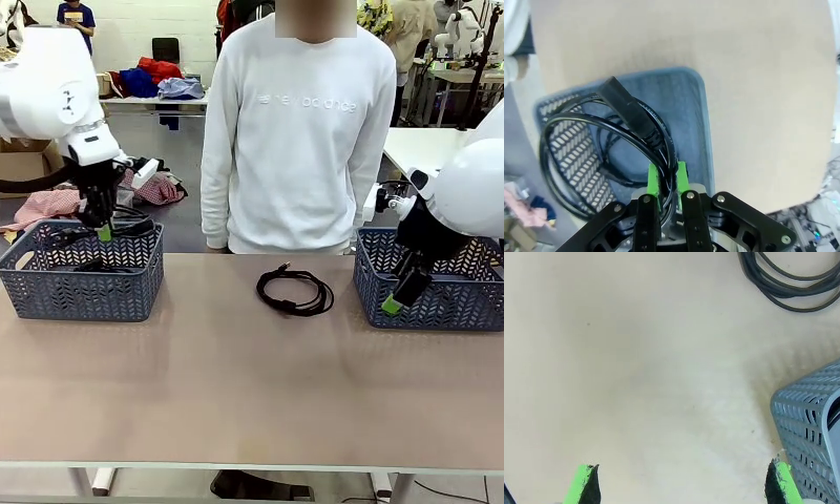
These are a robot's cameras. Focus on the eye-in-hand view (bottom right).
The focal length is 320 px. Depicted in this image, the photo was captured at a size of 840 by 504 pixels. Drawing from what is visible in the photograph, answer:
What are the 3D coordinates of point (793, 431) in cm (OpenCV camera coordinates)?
(11.4, 5.0, 27.8)

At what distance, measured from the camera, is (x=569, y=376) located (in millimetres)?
310

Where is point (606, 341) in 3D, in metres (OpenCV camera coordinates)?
(-0.066, -0.037, 0.311)

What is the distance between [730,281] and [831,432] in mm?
207

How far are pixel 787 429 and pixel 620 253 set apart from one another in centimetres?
24.7

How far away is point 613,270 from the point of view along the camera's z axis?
309 millimetres

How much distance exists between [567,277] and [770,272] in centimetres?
21.7

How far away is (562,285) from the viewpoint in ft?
1.002

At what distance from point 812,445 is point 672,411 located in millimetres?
143

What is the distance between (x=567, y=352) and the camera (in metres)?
0.309

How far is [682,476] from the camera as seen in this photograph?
0.323 metres

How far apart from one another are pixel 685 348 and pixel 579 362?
4.28 inches

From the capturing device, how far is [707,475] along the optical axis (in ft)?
1.067

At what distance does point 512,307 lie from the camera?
0.990 ft

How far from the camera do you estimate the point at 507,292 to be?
0.986 ft

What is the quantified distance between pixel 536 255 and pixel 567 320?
8.4 cm

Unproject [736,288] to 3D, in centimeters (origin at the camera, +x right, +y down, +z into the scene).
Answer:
(6.8, -9.5, 31.9)

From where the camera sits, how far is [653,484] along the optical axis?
32.1 centimetres
